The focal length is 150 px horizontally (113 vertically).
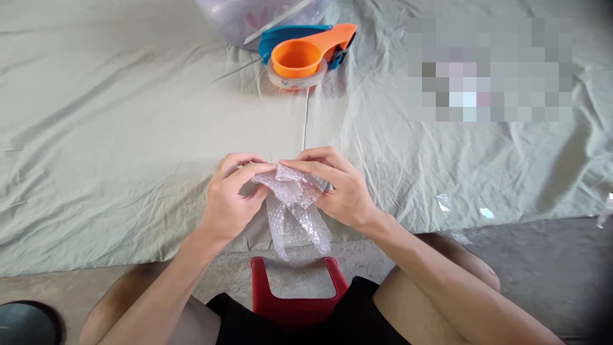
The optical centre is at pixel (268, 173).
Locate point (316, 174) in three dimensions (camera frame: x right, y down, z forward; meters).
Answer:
(0.053, 0.002, 0.168)

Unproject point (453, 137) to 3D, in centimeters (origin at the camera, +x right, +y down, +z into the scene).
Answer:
(33.0, -8.5, 26.9)

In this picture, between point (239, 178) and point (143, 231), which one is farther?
point (143, 231)

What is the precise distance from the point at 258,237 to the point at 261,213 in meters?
0.049

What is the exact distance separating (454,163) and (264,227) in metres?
0.354

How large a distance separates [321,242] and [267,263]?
65.9cm

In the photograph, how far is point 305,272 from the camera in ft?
2.233

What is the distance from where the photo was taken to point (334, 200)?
173 millimetres

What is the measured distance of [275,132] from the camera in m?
0.268

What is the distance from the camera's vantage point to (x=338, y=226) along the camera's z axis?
23.9 cm

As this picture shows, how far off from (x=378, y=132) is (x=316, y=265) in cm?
77.9

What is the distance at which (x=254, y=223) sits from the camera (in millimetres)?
240

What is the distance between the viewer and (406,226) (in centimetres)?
24.2

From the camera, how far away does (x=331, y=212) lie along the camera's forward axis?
0.184m

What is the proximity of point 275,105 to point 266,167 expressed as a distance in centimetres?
18.8

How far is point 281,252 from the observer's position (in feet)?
0.601

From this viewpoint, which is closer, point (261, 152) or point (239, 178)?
point (239, 178)

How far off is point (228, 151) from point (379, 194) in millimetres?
275

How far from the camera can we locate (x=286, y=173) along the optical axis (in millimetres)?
172

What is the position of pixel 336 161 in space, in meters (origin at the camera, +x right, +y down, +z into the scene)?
(0.078, -0.019, 0.172)
